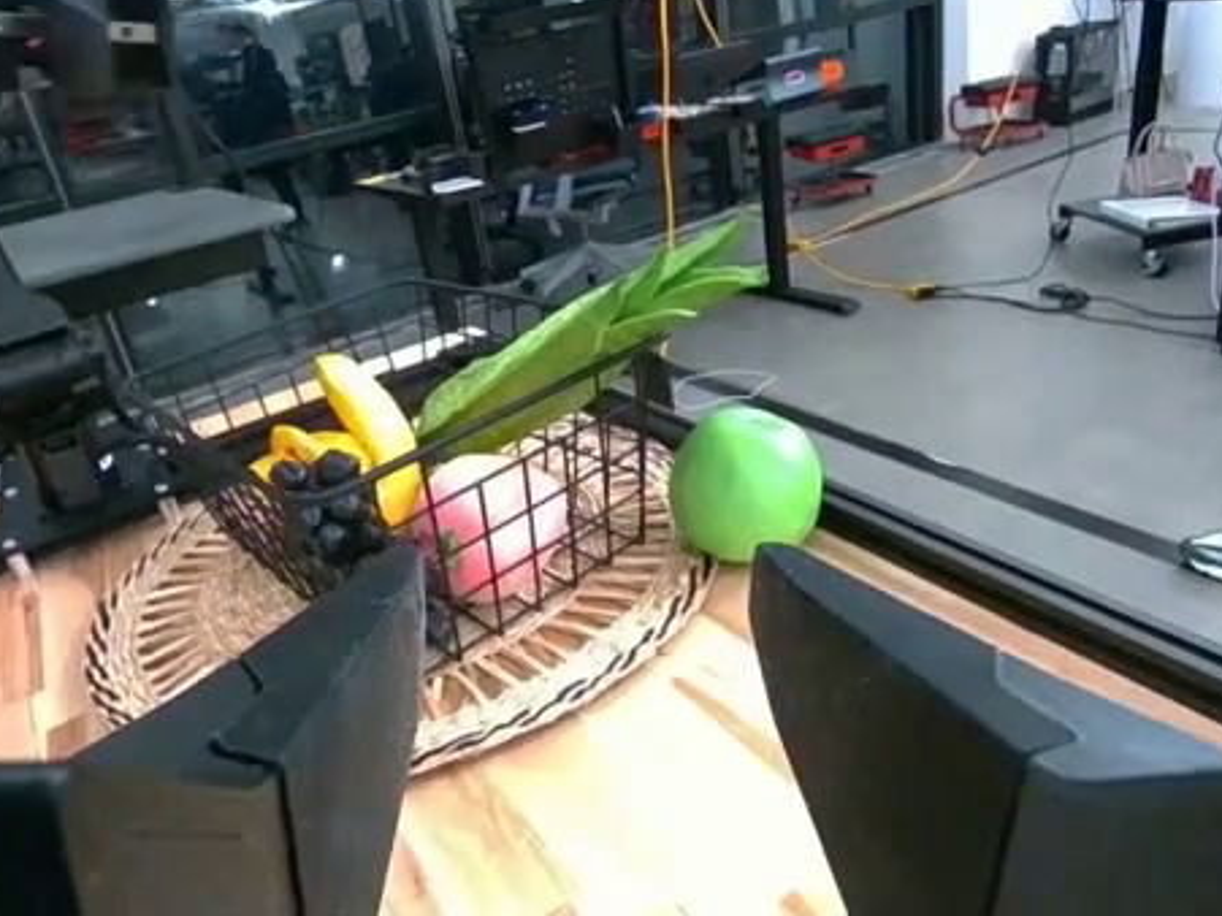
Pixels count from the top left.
[request] Is the green ball at (746, 483) small enough across to fit a 3.9cm opening? (yes/no)
[reply] no
[request] Which sits in front relative to the camera, the green ball at (746, 483) or the banana at (359, 429)?
[reply] green ball
[request] how far away is the green ball at (746, 483) from the banana at (359, 429)
Measure in centimeters. Just the number.
[reply] 23.6
